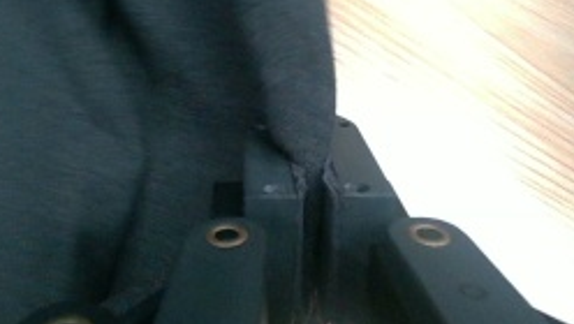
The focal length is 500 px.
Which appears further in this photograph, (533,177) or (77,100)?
(533,177)

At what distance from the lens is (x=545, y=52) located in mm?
169

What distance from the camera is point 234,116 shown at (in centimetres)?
11.4

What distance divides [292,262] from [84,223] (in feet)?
0.177

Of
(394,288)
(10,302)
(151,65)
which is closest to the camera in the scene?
(394,288)

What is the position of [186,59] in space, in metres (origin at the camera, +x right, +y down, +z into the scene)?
(-0.023, -0.024, 0.114)

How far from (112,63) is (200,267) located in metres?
0.074

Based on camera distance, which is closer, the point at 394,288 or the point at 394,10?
the point at 394,288

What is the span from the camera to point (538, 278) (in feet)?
0.506

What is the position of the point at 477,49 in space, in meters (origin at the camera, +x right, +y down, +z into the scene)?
(0.061, -0.037, 0.165)

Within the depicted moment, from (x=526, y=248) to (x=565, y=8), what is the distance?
0.083m

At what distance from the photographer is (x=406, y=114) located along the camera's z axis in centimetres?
15.6

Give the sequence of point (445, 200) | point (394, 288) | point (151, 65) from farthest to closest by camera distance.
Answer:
point (445, 200) → point (151, 65) → point (394, 288)

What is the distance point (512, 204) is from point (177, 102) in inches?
4.13

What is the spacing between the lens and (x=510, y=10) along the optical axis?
0.170 m

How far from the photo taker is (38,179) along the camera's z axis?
10.7 centimetres

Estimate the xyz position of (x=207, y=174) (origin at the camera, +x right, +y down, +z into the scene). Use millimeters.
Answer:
(-18, 3, 114)

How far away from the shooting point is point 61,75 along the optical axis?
116 mm

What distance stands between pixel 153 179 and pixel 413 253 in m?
0.067

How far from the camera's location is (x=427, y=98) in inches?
6.24

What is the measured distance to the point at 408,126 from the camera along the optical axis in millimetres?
156

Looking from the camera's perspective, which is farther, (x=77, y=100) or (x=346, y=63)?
(x=346, y=63)
